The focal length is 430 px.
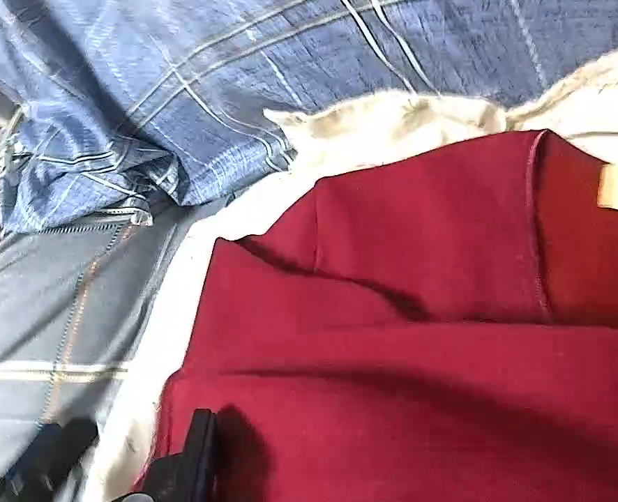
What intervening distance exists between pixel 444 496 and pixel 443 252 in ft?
0.310

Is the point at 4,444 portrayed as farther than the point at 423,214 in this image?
Yes

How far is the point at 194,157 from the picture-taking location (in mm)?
367

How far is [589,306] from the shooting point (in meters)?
0.118

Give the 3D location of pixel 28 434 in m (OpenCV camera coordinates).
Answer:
(-0.253, 0.163, 0.305)

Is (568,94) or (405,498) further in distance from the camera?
(568,94)

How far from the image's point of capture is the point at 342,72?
225 millimetres

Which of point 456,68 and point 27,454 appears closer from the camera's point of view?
point 27,454

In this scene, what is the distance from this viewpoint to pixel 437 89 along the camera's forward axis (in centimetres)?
21.1

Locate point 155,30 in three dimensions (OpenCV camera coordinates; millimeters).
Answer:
(-98, -155, 255)

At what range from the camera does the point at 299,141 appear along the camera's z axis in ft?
0.879

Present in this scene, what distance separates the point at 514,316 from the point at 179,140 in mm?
305

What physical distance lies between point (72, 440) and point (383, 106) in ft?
0.750

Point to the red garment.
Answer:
(483, 390)

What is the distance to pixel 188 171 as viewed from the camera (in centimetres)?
38.7

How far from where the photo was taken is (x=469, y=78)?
0.645ft

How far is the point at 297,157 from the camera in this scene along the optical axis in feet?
0.891

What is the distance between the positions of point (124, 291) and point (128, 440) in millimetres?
161
